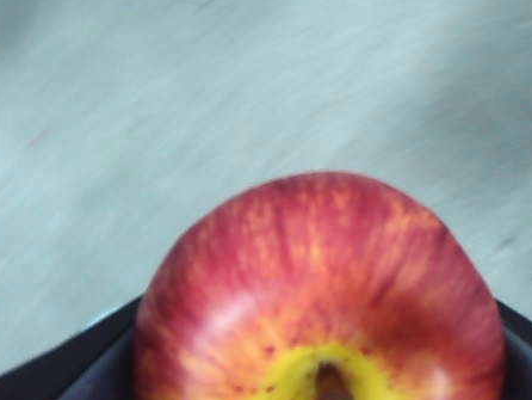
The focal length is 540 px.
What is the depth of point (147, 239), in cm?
27.9
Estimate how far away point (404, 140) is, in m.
0.274
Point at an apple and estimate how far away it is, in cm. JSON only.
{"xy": [319, 309], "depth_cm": 8.4}
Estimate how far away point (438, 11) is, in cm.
26.8
